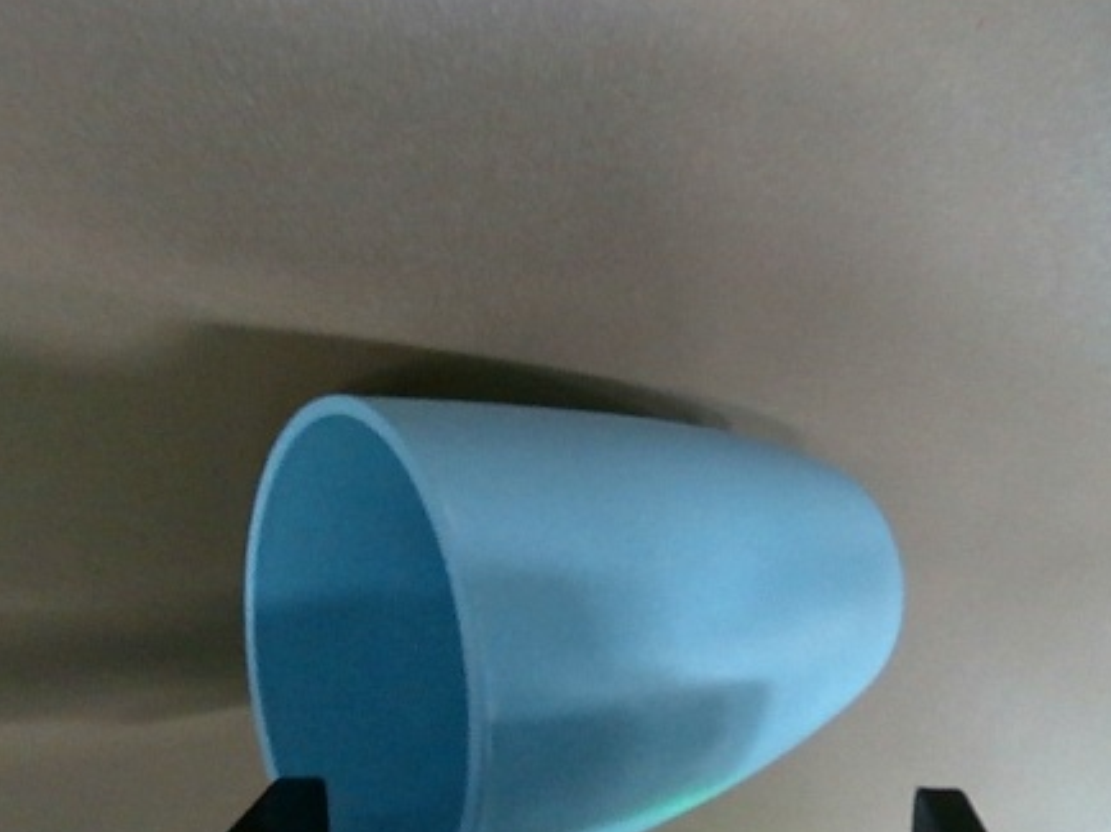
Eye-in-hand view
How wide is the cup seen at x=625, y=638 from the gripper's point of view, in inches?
2.8 in
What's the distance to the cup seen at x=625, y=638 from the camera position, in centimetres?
13.5 cm
